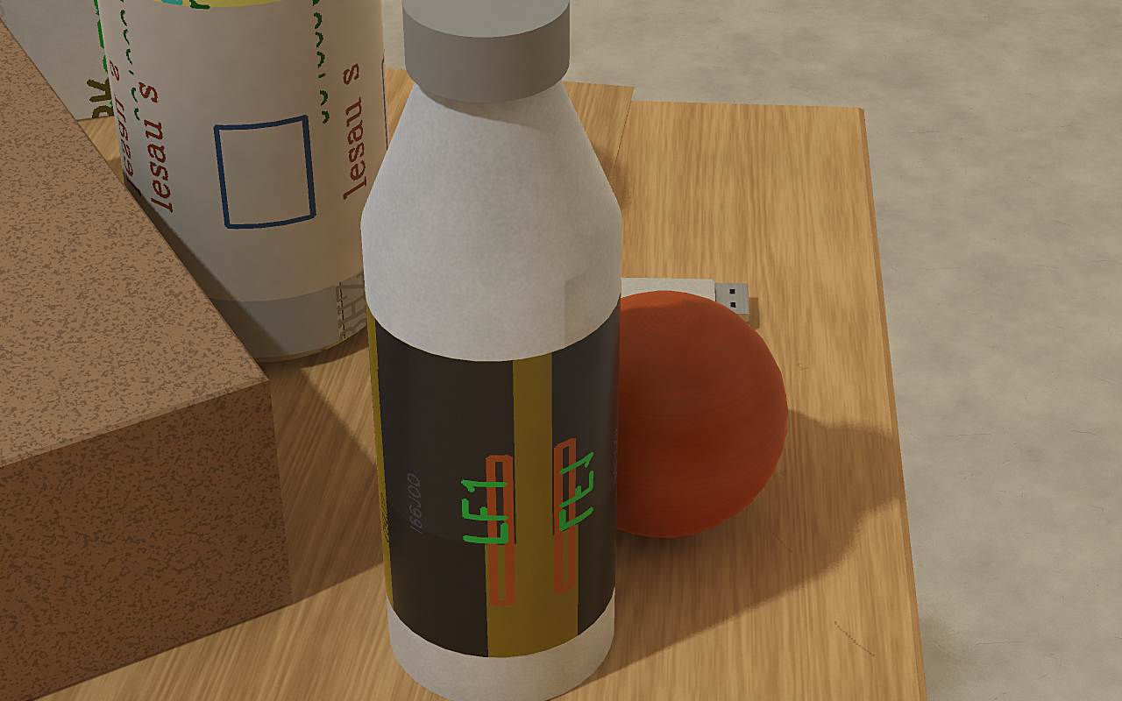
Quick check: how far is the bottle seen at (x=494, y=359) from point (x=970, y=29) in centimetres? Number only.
184.0
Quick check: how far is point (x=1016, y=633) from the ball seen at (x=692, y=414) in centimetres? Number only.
105.2
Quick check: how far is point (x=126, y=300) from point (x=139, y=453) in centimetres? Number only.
4.3
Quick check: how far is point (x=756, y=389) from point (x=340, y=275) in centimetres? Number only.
12.4
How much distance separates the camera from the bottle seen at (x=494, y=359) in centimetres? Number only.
39.5
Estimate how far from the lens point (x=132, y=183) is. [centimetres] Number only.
52.7
